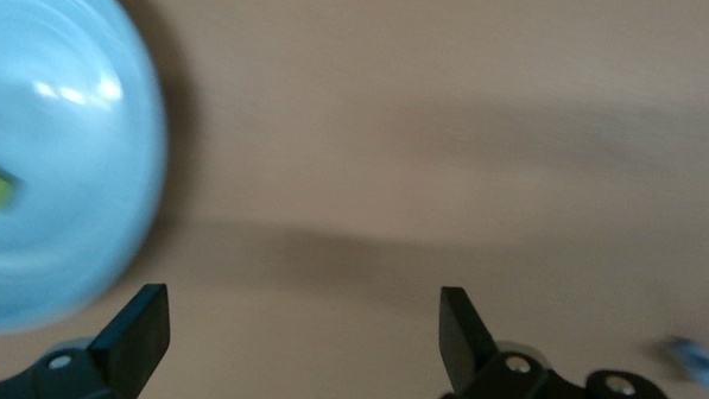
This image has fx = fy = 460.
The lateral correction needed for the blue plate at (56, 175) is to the left.
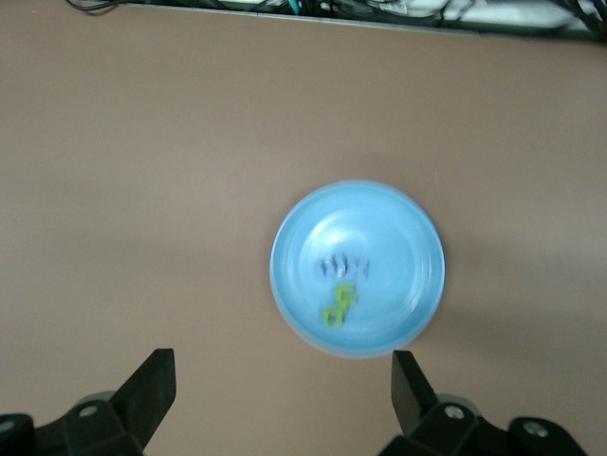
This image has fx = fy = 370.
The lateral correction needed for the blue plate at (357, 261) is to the right.
